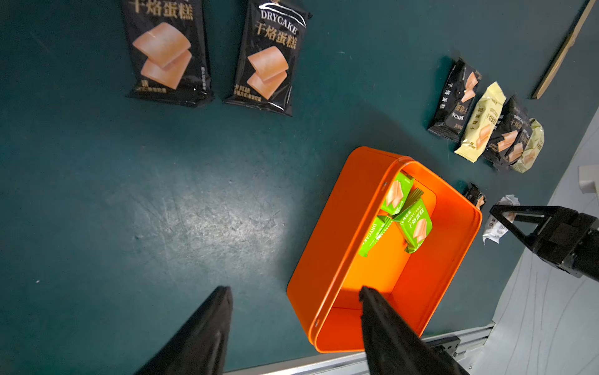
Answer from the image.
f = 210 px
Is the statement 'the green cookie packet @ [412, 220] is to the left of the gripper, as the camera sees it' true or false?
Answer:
false
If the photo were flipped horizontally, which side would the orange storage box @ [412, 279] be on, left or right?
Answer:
left
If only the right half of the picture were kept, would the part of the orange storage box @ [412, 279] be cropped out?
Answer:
no
